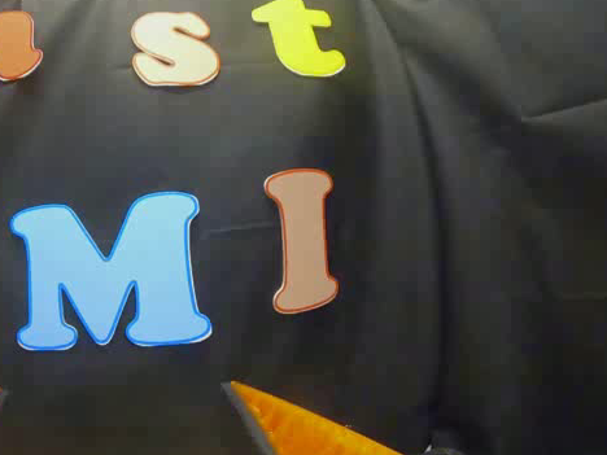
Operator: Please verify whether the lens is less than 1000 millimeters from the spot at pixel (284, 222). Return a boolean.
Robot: true
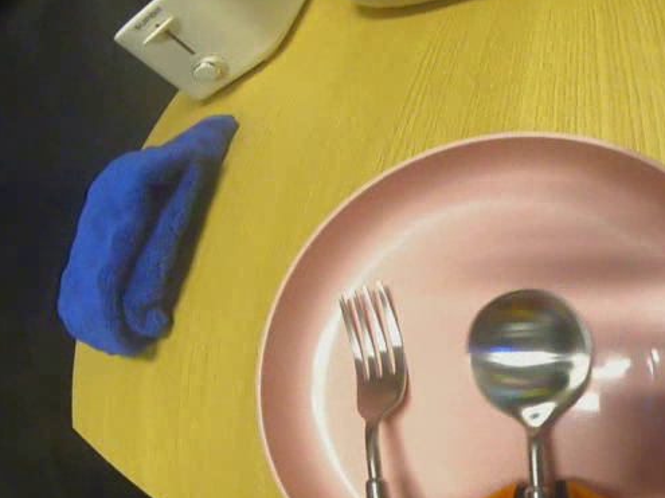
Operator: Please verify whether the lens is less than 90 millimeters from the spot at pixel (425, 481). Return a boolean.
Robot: false
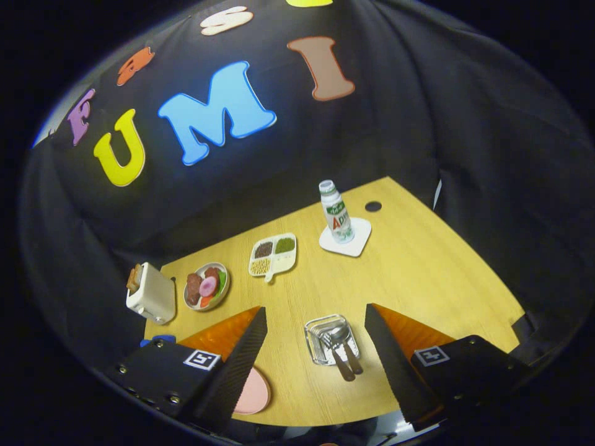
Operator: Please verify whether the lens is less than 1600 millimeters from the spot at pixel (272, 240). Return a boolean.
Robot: true
